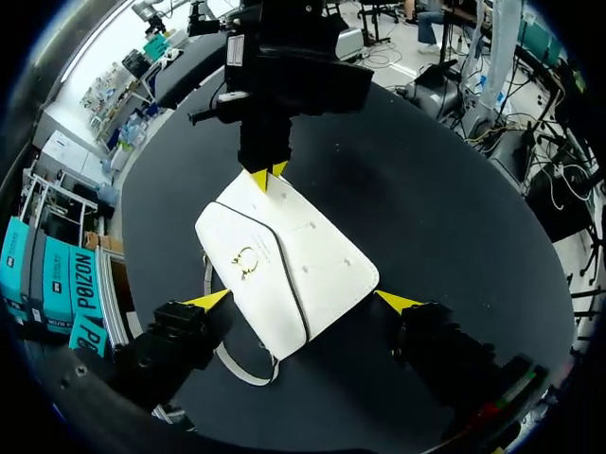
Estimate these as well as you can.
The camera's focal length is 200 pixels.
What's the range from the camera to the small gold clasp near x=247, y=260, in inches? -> 7.6 inches
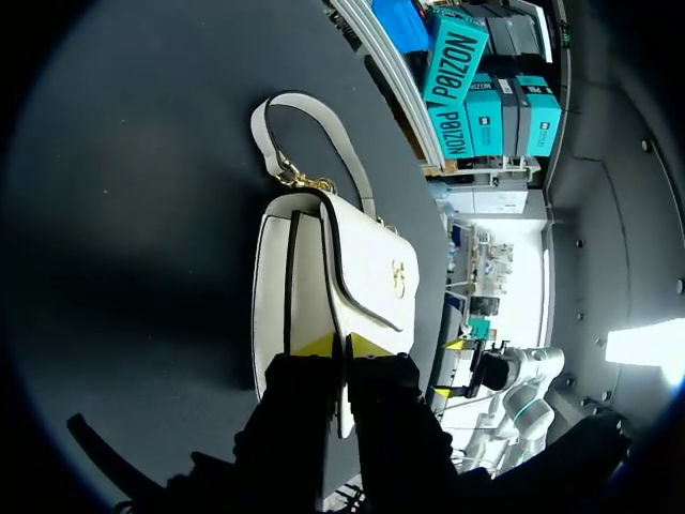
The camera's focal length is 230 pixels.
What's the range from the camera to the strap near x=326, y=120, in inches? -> 7.1 inches
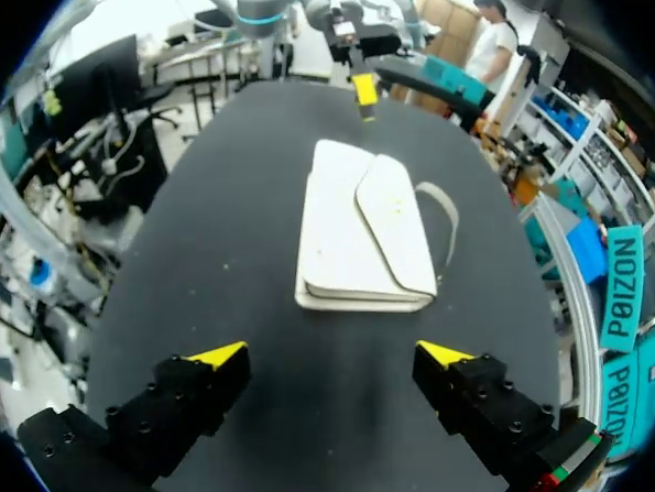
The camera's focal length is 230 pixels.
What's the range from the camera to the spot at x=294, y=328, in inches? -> 8.3 inches
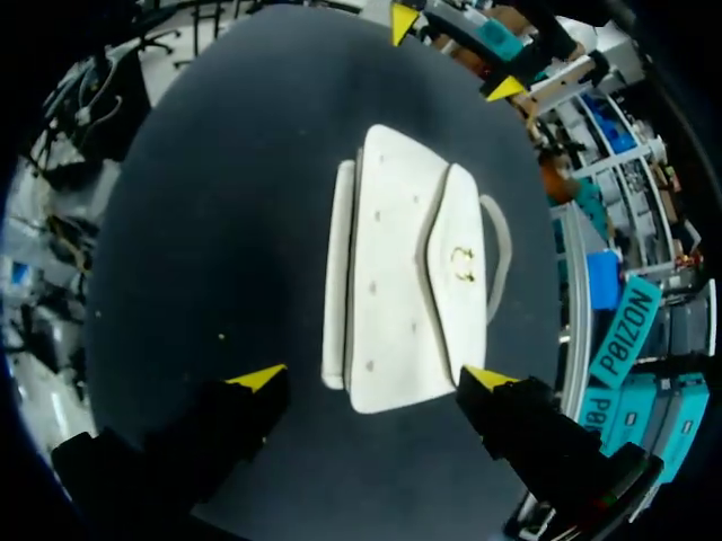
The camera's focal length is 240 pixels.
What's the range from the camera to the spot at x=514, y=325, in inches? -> 11.3 inches
